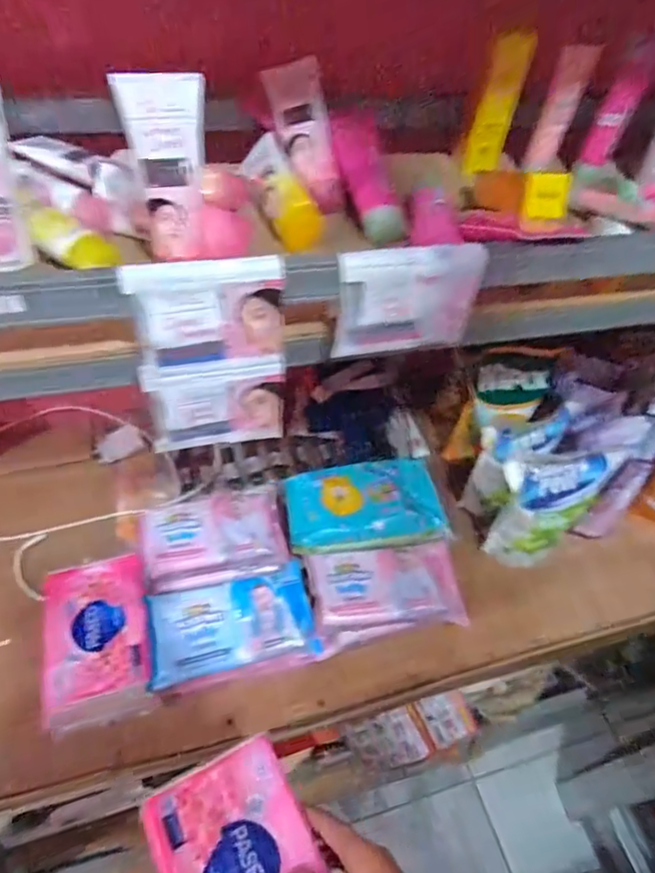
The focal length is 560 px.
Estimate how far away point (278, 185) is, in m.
0.540
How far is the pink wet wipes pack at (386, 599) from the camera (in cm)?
67.6
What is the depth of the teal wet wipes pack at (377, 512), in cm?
71.4
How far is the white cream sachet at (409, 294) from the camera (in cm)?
43.7
